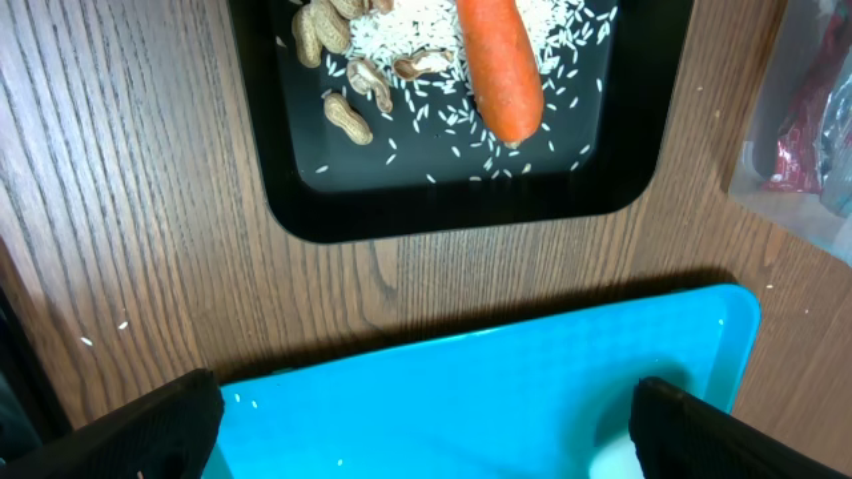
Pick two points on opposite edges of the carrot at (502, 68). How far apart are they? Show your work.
Real span ≈ 2.9 cm
Opposite edges: (472, 75), (536, 62)
Span in the image = √((536 - 472)² + (75 - 62)²) = 65 px
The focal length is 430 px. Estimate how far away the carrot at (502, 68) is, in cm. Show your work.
Depth = focal length · real span / span in the image = 430 · 2.9 / 65 = 19.2 cm
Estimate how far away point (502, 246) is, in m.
0.27
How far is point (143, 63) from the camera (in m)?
0.19
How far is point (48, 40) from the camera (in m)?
0.18
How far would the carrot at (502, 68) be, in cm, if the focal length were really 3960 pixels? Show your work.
Depth = focal length · real span / span in the image = 3960 · 2.9 / 65 = 176.7 cm
